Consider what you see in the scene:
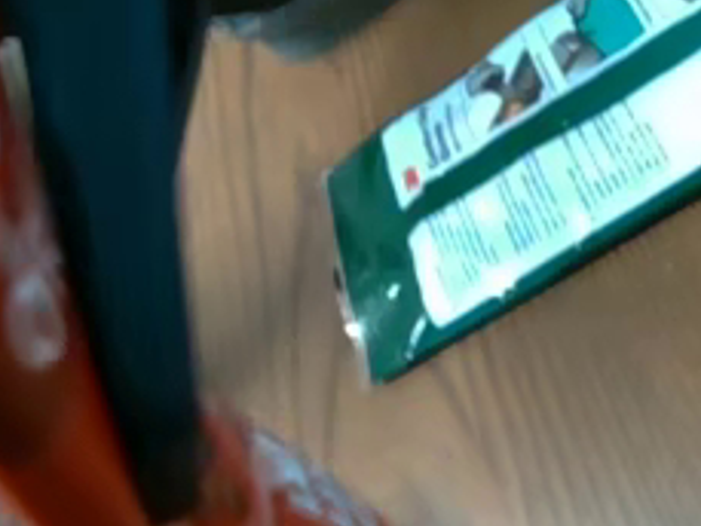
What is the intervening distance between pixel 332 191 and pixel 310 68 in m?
0.110

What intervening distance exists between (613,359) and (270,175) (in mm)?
251

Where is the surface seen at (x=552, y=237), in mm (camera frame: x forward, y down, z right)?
(401, -10, 82)

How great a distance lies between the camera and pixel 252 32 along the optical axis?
568 mm

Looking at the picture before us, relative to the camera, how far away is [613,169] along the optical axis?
39.8 cm

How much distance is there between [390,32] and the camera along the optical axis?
56.1 centimetres

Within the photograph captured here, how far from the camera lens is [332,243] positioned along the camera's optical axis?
0.506 meters

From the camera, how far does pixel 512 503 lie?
1.224 feet

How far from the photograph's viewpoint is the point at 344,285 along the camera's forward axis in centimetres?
47.2

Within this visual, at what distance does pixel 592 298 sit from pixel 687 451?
0.078 metres

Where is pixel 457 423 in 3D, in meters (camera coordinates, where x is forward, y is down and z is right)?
(0.406, 0.067, 0.045)

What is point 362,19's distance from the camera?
57.3 cm

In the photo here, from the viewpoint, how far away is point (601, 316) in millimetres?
389

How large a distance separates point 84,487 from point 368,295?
0.385 metres

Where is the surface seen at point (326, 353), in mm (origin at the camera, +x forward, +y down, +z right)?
(472, 43, -11)

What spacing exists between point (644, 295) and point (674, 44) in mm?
107

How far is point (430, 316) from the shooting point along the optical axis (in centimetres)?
42.7
